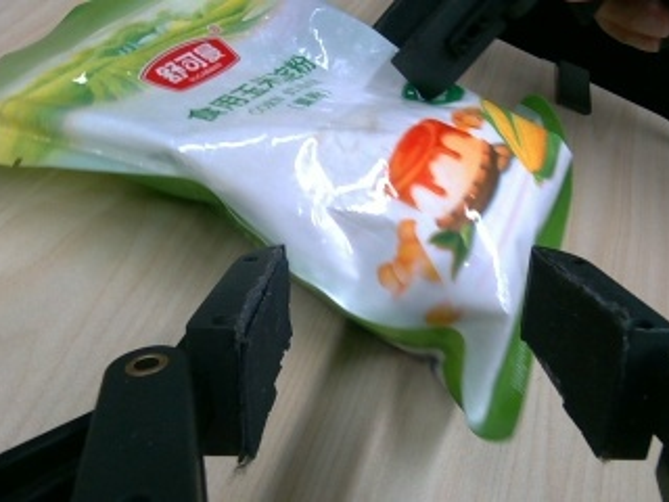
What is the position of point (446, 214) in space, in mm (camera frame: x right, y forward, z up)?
(31, 124, 10)

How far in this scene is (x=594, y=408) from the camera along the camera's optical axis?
0.240 feet

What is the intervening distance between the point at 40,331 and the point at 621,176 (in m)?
0.26

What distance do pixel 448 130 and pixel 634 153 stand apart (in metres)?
0.17

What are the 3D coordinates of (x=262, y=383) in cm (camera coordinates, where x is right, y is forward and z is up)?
(-1.2, 8.0, -2.3)

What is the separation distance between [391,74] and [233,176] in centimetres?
8.7

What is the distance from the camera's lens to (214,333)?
0.228 feet

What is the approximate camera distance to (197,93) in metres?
0.16

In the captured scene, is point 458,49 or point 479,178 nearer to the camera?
point 479,178

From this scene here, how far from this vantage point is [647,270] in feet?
0.64

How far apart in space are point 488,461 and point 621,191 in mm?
163

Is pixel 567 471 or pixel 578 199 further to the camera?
pixel 578 199

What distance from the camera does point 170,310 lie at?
147mm

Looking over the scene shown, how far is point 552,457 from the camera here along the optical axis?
0.471 feet

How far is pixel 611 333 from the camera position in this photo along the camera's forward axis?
0.226 ft

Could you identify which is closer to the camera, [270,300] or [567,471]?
[270,300]

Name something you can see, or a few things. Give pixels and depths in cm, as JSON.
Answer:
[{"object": "bag", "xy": [343, 178], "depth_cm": 13.1}]

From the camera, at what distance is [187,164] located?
135 millimetres
